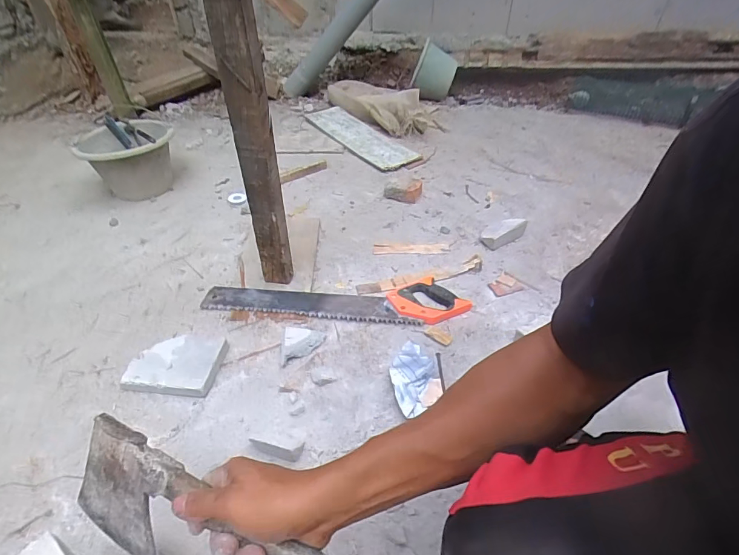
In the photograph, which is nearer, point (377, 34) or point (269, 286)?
point (269, 286)

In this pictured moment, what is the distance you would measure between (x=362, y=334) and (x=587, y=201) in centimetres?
81.6

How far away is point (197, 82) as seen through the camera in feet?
5.702

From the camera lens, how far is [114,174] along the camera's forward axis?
116.3 cm

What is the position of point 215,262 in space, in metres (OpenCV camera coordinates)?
(-0.372, -0.037, 1.008)

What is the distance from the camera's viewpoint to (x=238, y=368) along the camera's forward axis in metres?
0.769

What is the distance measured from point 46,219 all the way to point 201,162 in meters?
0.464

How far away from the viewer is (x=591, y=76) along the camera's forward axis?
5.862 feet

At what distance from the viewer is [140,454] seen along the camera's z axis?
1.266 ft

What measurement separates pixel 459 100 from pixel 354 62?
52.7cm

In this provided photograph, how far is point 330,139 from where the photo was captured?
1470 millimetres

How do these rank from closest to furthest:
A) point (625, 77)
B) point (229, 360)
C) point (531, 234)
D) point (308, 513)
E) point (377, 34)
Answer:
point (308, 513) < point (229, 360) < point (531, 234) < point (625, 77) < point (377, 34)

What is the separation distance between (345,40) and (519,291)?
1.583m

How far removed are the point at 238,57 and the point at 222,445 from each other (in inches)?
23.44

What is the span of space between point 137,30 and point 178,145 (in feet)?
3.862

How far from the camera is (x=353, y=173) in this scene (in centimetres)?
132.8

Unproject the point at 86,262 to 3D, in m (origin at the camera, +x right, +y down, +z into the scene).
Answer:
(-0.682, -0.036, 1.009)

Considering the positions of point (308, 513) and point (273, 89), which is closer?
point (308, 513)

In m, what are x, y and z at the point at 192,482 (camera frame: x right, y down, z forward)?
(-0.158, 0.182, 0.373)

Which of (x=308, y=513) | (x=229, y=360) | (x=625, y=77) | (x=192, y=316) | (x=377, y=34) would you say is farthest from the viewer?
(x=377, y=34)

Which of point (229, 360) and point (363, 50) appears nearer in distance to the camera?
point (229, 360)

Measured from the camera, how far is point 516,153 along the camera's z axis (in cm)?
141.7

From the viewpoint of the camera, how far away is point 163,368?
29.37 inches
